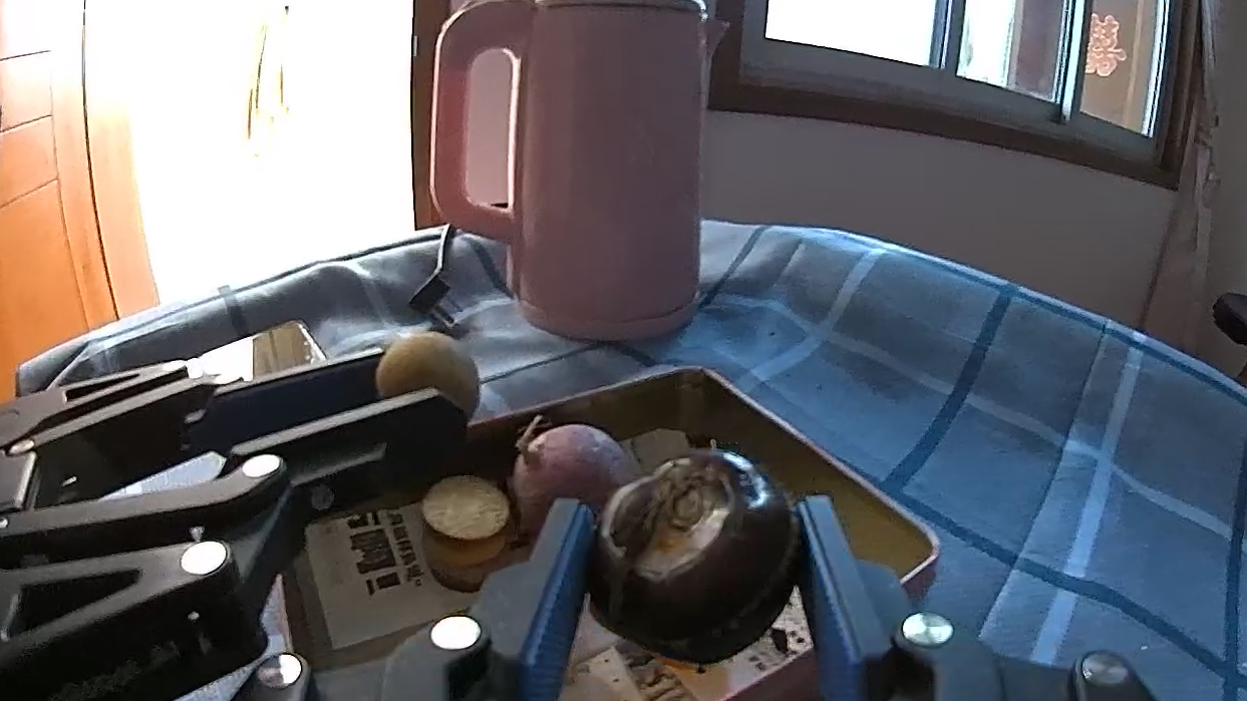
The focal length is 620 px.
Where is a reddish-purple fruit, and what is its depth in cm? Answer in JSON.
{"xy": [569, 473], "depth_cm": 20.9}
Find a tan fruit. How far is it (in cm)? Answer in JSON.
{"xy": [426, 370], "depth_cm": 13.1}
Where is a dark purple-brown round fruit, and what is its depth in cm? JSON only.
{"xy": [694, 556], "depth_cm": 10.0}
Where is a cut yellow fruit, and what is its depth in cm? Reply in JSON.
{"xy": [465, 509], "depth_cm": 20.5}
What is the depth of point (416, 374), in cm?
13.0
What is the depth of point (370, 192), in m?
1.09
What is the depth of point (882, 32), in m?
1.24
